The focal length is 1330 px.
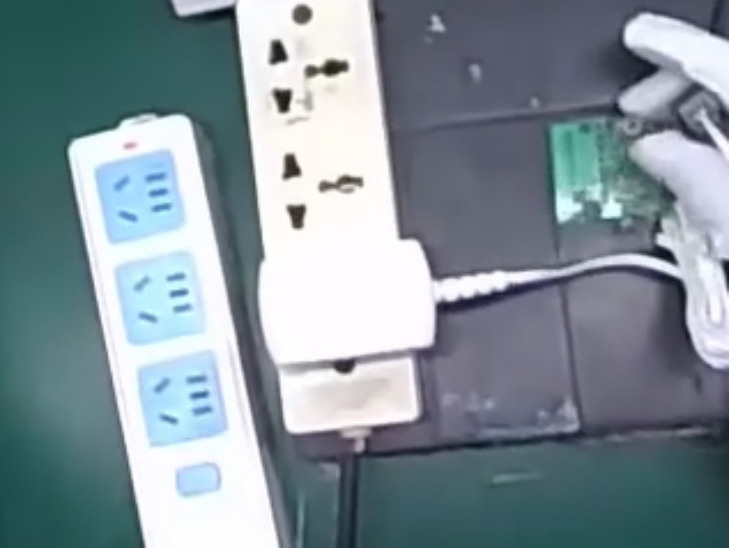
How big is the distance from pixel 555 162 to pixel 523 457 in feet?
0.410

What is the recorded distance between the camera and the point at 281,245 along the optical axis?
501 millimetres

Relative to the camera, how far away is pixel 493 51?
1.750 feet

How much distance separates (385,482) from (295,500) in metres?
0.043

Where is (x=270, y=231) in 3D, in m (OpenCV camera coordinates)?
(-0.036, -0.016, 0.505)

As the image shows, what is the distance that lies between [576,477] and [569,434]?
44mm

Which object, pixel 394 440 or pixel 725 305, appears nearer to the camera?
pixel 725 305

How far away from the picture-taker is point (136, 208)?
0.535 m

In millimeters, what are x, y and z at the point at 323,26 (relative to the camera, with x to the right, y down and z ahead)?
(-16, -95, 511)

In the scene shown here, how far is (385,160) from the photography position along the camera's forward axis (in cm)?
50.4

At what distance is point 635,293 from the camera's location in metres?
0.527

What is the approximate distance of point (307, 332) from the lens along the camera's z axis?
47.4 centimetres

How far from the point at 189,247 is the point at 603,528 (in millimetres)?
205

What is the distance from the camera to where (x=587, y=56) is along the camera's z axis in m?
0.527

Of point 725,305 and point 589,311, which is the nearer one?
point 725,305

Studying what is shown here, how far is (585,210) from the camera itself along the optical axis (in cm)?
52.8

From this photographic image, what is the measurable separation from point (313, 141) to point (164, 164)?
68 millimetres

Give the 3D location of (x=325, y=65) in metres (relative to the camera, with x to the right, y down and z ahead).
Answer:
(-0.015, -0.079, 0.509)

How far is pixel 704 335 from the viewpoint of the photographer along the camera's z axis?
1.555ft

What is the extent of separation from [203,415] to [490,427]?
0.113 meters
